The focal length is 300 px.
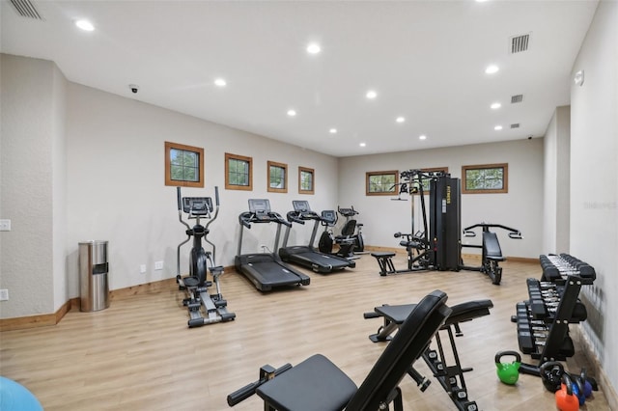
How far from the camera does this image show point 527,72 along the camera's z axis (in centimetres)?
376

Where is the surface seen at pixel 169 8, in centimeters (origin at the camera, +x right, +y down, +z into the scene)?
(-118, -167, 253)

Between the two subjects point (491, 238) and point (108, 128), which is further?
point (491, 238)

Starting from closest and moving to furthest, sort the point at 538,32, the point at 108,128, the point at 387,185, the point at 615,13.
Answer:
1. the point at 615,13
2. the point at 538,32
3. the point at 108,128
4. the point at 387,185

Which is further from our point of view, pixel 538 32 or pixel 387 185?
pixel 387 185

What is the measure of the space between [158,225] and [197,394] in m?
3.48

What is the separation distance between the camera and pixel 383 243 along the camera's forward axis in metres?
9.14

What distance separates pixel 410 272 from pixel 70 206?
19.3ft

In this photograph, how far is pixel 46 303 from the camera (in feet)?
11.2

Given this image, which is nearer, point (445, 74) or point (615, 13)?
point (615, 13)

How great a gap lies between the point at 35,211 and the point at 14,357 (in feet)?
5.03

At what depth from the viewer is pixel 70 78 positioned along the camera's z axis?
3906 millimetres

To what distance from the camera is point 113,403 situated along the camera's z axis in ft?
6.64

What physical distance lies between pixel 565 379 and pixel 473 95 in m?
3.83

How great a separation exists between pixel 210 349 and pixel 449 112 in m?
5.17

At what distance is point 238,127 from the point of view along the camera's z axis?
20.7ft

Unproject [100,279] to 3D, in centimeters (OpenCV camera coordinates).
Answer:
(-275, 98, 395)

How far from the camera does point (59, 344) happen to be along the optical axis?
9.58ft

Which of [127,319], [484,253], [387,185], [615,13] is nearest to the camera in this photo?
[615,13]

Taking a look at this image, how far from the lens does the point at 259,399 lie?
2076 mm

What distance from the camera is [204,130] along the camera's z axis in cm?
573

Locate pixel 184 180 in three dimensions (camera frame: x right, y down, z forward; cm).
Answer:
(-225, -45, 541)

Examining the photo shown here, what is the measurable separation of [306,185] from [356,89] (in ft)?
14.9
